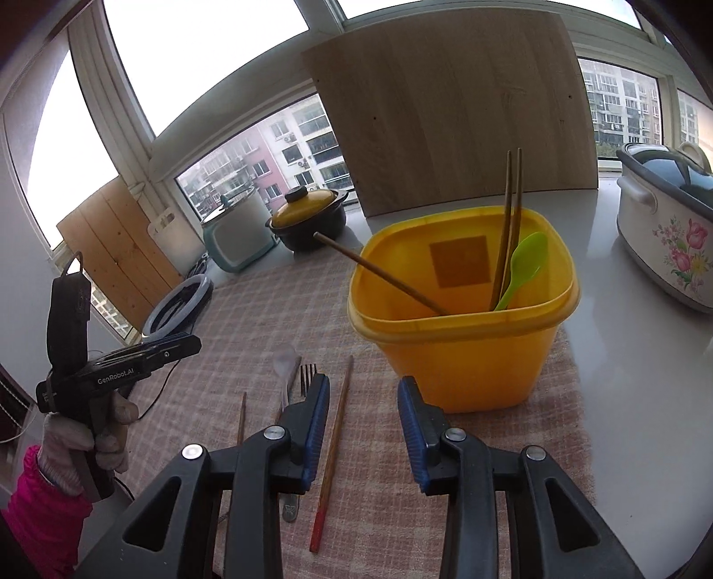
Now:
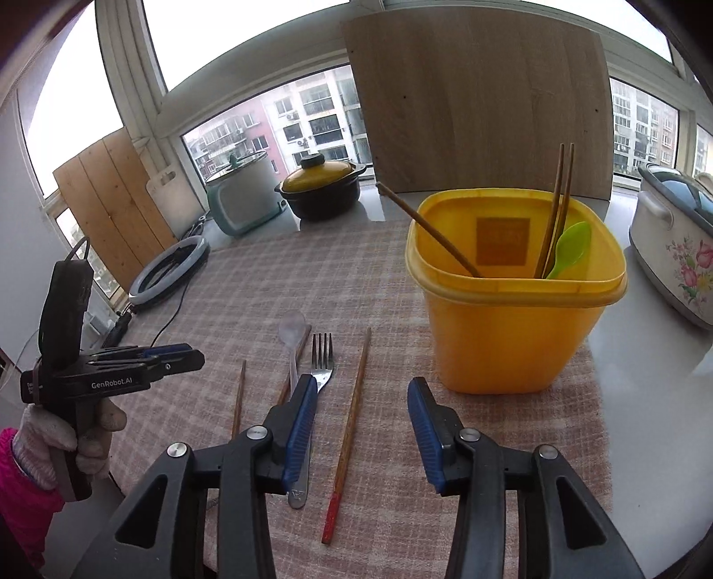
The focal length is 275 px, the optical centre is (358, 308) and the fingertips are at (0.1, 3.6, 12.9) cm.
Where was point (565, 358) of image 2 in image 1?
[533, 374]
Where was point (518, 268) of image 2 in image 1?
[482, 286]
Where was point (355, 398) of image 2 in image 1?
[337, 422]
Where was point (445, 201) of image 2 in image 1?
[392, 235]
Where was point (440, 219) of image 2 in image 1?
[391, 252]
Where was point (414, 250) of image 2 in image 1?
[352, 300]
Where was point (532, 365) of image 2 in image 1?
[499, 383]
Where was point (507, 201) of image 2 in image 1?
[458, 223]
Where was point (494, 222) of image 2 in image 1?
[449, 245]
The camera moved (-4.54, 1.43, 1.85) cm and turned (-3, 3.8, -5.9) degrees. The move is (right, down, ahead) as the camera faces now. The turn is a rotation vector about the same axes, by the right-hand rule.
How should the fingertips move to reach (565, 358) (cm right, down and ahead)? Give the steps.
Same point in image 1: (533, 374)
Lens distortion: too large to triangulate
Depth by eye ~ 15.0 cm
Right of the camera ~ 14.5 cm
Down from the camera ~ 3.5 cm
Offset = (right, down, depth) - fingertips = (14.5, 3.5, 15.0) - (0.1, 3.6, 12.9) = (14.4, -0.1, 2.1) cm
Between the fingers? no
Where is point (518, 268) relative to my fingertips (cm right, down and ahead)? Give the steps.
Same point in image 1: (482, 286)
Lens distortion: too large to triangulate
Depth by eye ~ 21.3 cm
Right of the camera ~ 14.2 cm
Down from the camera ~ -3.6 cm
Offset = (right, down, depth) - fingertips = (14.2, -3.6, 21.3) - (0.1, 3.6, 12.9) = (14.1, -7.2, 8.4) cm
Between the fingers? no
